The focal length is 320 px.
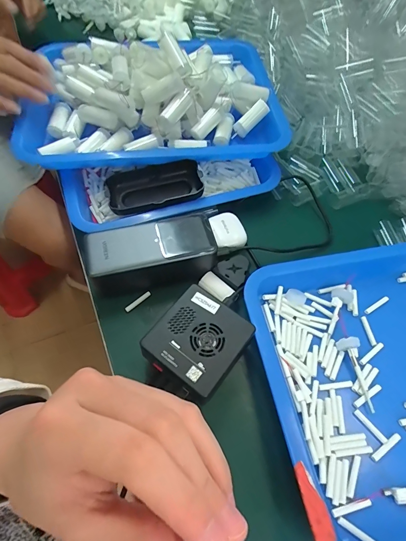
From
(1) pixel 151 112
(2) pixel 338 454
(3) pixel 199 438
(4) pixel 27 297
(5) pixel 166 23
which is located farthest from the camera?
(4) pixel 27 297

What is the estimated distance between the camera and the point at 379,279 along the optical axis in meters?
0.348

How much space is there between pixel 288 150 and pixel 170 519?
45.5cm

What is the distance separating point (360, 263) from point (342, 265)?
0.019m

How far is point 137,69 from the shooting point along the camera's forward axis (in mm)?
386

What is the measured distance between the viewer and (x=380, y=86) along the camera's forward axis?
0.445m

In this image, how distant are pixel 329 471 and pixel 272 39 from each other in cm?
61.6

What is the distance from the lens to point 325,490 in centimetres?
24.4

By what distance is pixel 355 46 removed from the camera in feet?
1.548

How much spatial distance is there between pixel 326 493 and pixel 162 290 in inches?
9.01

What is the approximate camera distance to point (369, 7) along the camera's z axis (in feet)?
2.115

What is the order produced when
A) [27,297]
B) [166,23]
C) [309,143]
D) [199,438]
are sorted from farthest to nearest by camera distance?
[27,297] → [166,23] → [309,143] → [199,438]

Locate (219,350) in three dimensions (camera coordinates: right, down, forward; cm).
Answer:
(1.4, 6.8, 26.8)

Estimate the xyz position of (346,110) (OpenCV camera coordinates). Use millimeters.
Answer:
(199, -222, 438)

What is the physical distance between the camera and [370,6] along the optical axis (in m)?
0.647

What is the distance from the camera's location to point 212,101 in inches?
16.09

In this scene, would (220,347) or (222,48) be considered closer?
(220,347)

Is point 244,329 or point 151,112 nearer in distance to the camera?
point 244,329

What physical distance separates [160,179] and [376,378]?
31.6 centimetres

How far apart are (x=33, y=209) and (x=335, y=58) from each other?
61.0cm

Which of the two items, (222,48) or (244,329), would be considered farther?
(222,48)

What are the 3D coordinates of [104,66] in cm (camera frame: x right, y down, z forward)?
(-13.7, -28.5, 44.0)

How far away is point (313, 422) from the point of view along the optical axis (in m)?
0.268
